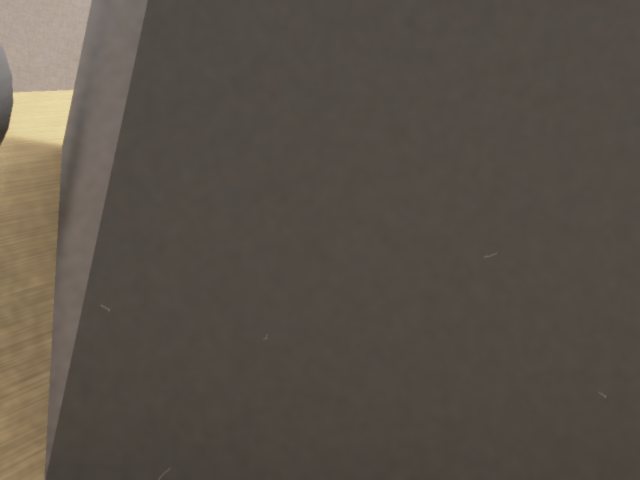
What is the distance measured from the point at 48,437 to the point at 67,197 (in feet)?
0.44

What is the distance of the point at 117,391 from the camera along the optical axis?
217 mm

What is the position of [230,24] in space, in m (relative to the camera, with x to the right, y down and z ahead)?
(-0.015, -0.035, 0.203)

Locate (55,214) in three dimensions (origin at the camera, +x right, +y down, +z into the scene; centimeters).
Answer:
(-8.5, -0.8, 39.7)

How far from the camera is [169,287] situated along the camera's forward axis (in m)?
0.21

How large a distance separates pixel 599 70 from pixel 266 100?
0.194ft

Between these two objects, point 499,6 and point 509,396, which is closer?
point 499,6

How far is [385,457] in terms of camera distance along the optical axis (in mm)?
230

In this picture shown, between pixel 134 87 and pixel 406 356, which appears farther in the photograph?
pixel 406 356

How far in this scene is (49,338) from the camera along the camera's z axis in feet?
0.95

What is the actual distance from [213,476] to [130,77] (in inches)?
2.90

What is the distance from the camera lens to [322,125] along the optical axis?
0.21 metres

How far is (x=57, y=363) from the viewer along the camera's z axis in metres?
0.25

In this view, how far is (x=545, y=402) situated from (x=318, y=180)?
0.205 feet

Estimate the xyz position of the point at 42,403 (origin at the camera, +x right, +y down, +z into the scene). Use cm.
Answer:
(-5.7, 3.3, 25.3)

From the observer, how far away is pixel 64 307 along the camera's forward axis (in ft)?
0.86

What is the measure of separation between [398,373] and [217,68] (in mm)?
65

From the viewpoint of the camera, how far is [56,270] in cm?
33.5

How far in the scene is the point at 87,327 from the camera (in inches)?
8.38

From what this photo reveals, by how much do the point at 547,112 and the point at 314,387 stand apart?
64mm
